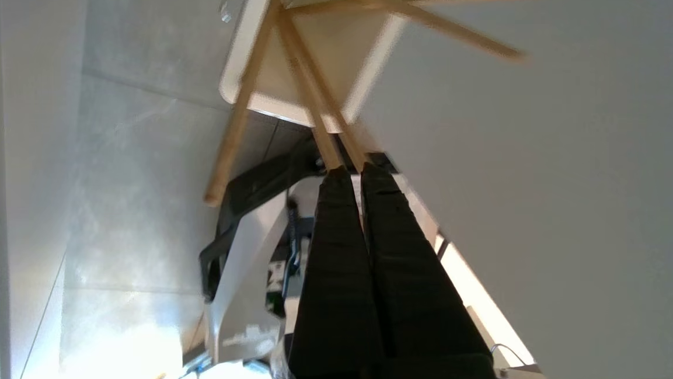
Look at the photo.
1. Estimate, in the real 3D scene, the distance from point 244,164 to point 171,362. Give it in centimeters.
87.1
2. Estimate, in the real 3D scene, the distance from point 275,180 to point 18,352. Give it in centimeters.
45.5
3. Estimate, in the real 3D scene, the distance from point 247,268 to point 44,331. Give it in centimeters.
40.2
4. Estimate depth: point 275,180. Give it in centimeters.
69.4
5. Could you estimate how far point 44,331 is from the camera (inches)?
27.9
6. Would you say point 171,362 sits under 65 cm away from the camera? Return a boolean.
False
